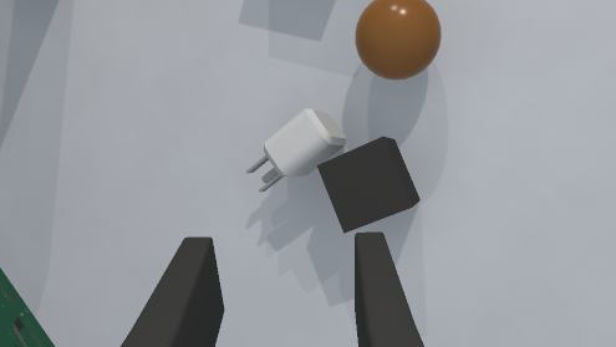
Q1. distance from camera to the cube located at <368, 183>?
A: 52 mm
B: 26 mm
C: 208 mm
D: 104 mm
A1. C

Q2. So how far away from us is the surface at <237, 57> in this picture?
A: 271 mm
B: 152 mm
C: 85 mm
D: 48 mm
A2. A

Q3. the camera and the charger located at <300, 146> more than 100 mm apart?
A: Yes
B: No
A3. A

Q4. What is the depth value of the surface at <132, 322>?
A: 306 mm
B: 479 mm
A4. A

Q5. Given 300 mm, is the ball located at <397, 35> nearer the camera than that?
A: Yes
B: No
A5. A

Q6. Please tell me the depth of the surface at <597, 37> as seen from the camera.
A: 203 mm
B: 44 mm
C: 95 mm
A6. A

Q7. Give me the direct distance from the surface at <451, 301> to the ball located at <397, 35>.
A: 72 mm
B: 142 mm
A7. B

